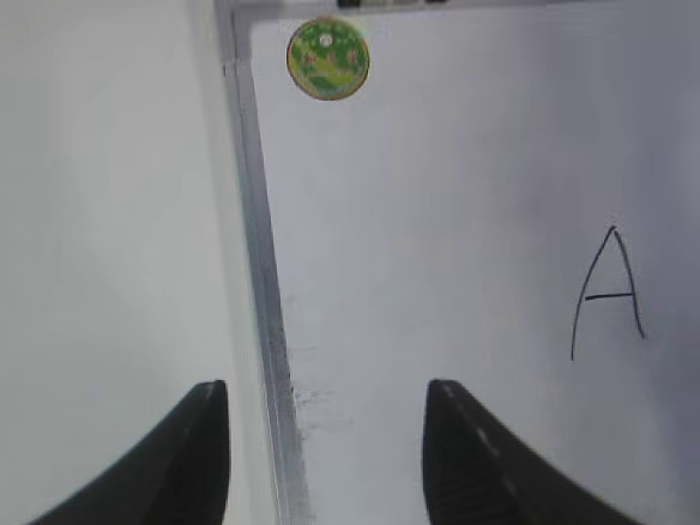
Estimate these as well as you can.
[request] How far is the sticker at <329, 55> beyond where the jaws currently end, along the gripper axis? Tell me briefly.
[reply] 0.309 metres from the fingertips.
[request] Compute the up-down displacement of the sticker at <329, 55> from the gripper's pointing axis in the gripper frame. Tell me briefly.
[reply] I'd say 0.067 metres up.
